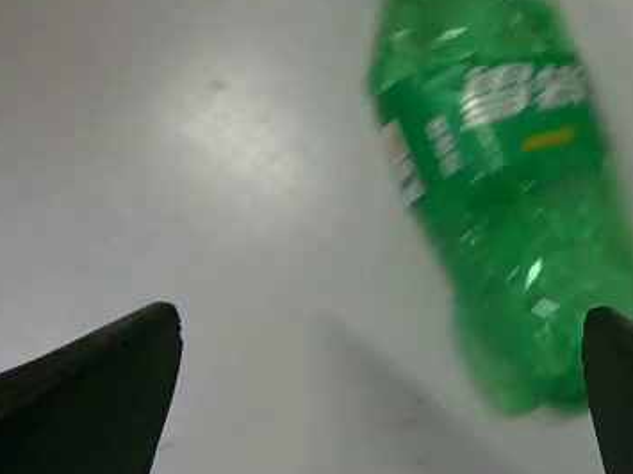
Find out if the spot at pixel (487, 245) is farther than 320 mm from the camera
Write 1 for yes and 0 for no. 0
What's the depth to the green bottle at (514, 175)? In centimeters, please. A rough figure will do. 19 cm, roughly.
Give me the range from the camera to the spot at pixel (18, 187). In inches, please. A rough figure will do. Its depth is about 10 in.
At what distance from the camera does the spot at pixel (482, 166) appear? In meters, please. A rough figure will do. Around 0.19 m.
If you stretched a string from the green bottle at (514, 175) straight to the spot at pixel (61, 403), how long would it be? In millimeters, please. My estimate is 132 mm.
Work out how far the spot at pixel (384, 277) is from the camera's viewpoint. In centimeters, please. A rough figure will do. Approximately 23 cm.
